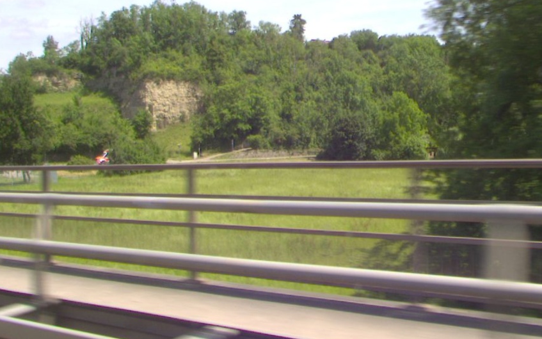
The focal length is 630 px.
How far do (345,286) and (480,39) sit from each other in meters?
12.4

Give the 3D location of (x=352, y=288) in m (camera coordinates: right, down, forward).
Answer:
(3.29, 4.55, 24.76)

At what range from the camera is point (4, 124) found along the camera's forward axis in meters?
74.7

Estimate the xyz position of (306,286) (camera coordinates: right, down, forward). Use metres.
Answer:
(1.44, 4.47, 24.87)

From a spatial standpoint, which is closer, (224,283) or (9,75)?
(224,283)

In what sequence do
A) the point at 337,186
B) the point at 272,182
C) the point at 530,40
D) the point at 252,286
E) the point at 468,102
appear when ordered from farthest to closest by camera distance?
the point at 272,182, the point at 337,186, the point at 252,286, the point at 468,102, the point at 530,40

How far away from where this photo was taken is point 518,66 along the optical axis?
14341 millimetres

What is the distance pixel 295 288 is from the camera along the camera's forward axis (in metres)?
24.9

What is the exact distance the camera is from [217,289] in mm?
24440

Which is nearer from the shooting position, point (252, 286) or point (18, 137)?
point (252, 286)

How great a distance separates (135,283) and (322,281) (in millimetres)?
7478

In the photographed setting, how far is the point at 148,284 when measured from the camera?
83.0 feet

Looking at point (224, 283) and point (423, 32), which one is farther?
point (224, 283)

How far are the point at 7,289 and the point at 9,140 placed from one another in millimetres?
74045

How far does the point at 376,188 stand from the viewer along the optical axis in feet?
202

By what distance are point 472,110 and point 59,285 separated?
50.9 ft

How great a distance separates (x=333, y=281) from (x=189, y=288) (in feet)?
18.8

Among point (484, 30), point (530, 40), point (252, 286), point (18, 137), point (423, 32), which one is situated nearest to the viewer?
point (530, 40)

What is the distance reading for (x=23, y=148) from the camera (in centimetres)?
7593

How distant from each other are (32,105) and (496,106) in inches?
2790

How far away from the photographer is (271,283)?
2522 cm

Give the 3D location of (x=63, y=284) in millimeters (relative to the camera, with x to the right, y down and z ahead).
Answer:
(-2199, 1185, 6847)

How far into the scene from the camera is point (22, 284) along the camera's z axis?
22.9ft
